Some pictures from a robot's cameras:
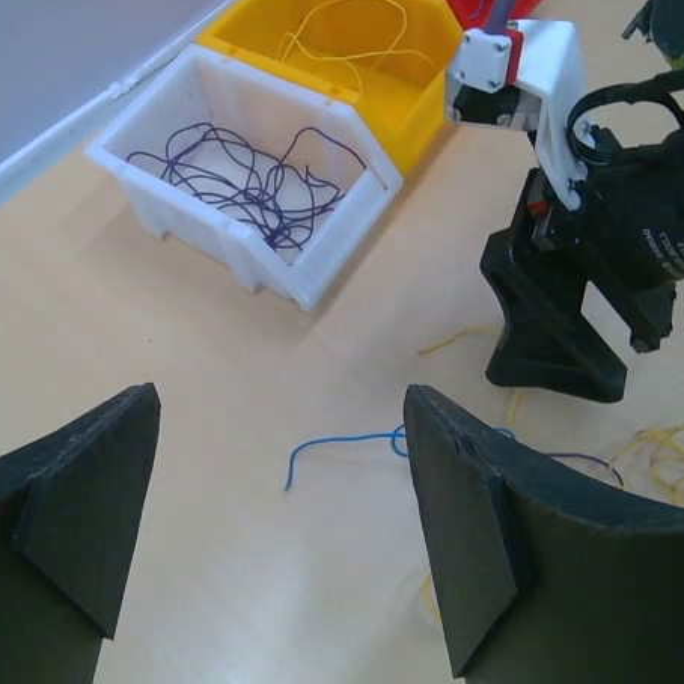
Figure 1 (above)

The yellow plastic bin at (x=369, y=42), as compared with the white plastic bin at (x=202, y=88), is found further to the right in the image.
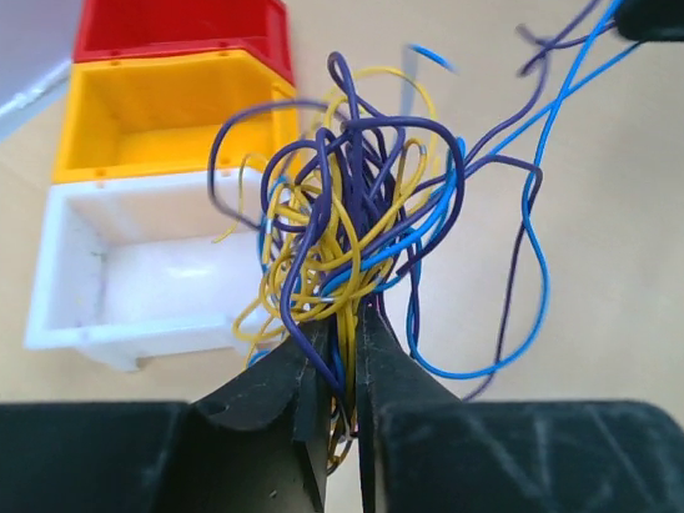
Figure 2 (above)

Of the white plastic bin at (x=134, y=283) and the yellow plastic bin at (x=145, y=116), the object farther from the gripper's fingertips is the yellow plastic bin.
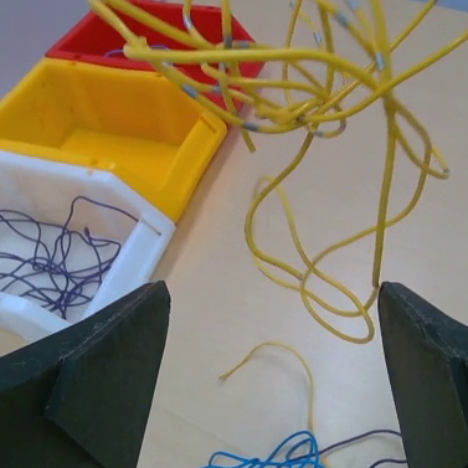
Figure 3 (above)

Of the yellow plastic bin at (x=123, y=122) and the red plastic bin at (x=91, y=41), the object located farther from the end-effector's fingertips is the red plastic bin.
